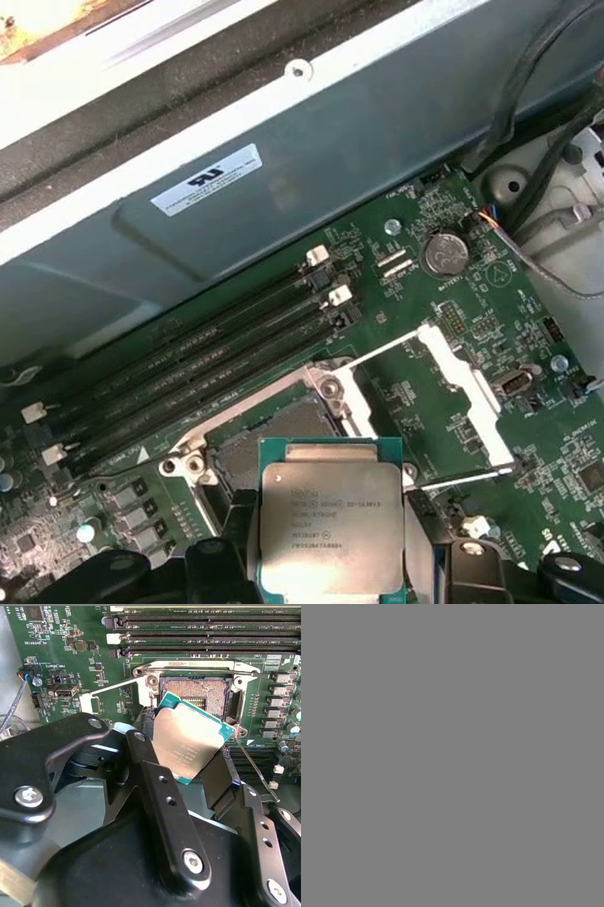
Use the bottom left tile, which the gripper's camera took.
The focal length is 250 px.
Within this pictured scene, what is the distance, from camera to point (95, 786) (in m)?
0.27

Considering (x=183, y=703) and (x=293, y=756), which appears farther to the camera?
(x=293, y=756)

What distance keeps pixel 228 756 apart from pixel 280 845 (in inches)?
2.20

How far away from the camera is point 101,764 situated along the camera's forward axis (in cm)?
10.8

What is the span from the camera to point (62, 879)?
52 mm

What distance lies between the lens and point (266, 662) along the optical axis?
190 mm

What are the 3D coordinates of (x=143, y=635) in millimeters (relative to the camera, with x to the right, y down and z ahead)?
(-5, -90, 183)

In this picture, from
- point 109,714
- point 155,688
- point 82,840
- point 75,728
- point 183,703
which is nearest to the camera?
point 82,840

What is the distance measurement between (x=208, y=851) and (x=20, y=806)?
5.4 centimetres

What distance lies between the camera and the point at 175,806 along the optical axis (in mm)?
77

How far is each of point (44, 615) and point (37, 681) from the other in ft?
0.17

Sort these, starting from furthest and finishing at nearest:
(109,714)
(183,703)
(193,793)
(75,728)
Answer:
(193,793)
(109,714)
(183,703)
(75,728)

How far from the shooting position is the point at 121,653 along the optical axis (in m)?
0.18

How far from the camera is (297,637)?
0.17 m

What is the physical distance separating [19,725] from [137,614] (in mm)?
170

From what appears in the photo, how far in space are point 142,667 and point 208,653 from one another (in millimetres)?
53

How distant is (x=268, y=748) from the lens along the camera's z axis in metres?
0.23

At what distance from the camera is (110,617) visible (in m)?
0.17

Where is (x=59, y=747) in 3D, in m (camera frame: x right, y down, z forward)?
(-0.030, -0.003, 0.084)

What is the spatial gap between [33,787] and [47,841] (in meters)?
0.01

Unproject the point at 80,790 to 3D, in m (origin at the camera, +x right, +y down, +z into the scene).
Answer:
(-0.074, 0.036, 0.270)

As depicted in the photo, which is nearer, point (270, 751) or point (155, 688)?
point (155, 688)

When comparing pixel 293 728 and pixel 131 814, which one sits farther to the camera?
pixel 293 728
